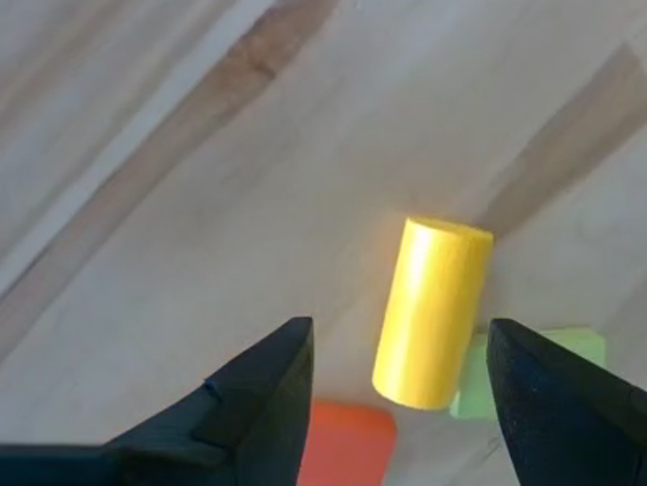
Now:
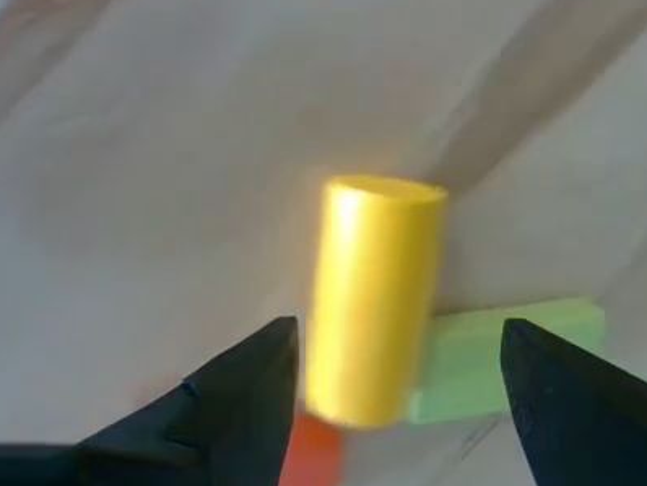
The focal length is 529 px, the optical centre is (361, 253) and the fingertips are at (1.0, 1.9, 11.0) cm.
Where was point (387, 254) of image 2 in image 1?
[449, 276]
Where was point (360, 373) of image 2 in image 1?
[417, 369]
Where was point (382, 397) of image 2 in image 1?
[434, 389]
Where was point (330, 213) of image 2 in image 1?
[407, 245]
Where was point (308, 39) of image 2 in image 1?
[401, 118]
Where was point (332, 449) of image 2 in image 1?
[389, 432]
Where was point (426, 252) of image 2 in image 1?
[478, 277]
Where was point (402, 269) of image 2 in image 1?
[459, 288]
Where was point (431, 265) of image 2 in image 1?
[481, 287]
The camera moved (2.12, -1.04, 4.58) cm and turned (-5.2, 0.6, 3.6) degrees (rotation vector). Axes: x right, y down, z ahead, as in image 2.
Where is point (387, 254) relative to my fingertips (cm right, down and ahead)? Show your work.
Same point in image 1: (449, 276)
Lens distortion: small
Corrected for the turn = (449, 276) rotated by (5.2, -0.6, -3.6) degrees = (443, 223)
Parallax in x = 443 - 387 = 56 px
Pixels from centre = 443 - 361 = 82 px
Depth = (focal length * move right - pixels from centre * move ahead) / parallax = (529 * 2.12 - 82 * 4.58) / 56 = (1121.48 - 375.56) / 56 = 745.92 / 56 = 13.3 cm
Right of the camera = (x - centre x) * depth / focal length = (387 - 361) * 13.3 / 529 = 0.7 cm
Down from the camera = (y - centre y) * depth / focal length = (254 - 253) * 13.3 / 529 = 0.0 cm
From the fingertips = (right, down, depth) - fingertips = (0.7, 0.0, 13.3) - (1.0, 1.9, 11.0) = (-0.3, -1.9, 2.3) cm
Would closing now pinch that exact spot? no
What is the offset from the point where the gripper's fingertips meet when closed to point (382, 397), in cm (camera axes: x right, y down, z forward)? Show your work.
Same point in image 1: (434, 389)
Lens distortion: small
Corrected for the turn = (434, 389) rotated by (5.2, -0.6, -3.6) degrees = (434, 334)
Parallax in y = 334 - 397 = -63 px
Pixels from centre = 334 - 253 = 81 px
Depth = (focal length * move down - pixels from centre * move ahead) / parallax = (529 * (-1.04) - 81 * 4.58) / (-63) = (-550.16 - 370.98) / (-63) = -921.14 / (-63) = 14.6 cm
Right of the camera = (x - centre x) * depth / focal length = (382 - 361) * 14.6 / 529 = 0.6 cm
Down from the camera = (y - centre y) * depth / focal length = (397 - 253) * 14.6 / 529 = 4.0 cm
From the fingertips = (right, down, depth) - fingertips = (0.6, 4.0, 14.6) - (1.0, 1.9, 11.0) = (-0.4, 2.1, 3.6) cm
Would closing now pinch that exact spot? no
